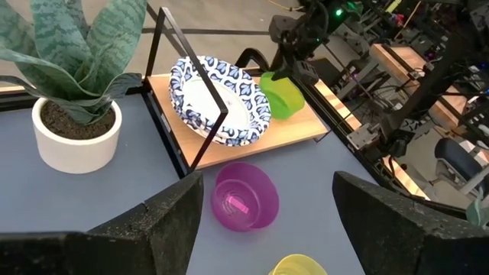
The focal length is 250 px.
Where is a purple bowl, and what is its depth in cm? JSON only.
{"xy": [250, 189], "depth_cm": 45.7}
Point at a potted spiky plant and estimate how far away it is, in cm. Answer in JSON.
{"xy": [70, 56], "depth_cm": 25.4}
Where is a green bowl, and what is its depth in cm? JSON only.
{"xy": [280, 91], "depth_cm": 53.5}
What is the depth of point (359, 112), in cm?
261.2
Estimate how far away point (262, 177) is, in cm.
44.8
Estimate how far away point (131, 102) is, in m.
0.46
